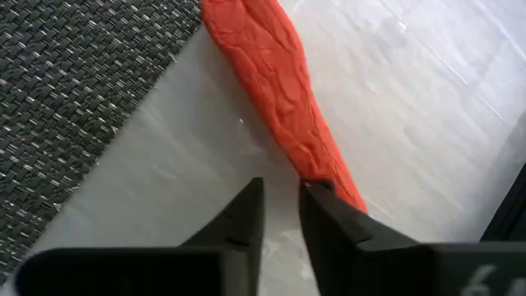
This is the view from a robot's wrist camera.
From the lens, the bench near 411,108 is about 5.1 in away.
In terms of distance to the camera, between the point at 411,113 and the point at 287,87 the larger belongs to the point at 411,113.
The actual distance between the bench near 411,108 and the point at 353,195 is close to 2.3 in.
The depth at the point at 481,166 is 5.4 in.
The point at 455,66 is at a depth of 5.2 in.
The estimated depth of the point at 353,195 from the camera is 4.1 in.
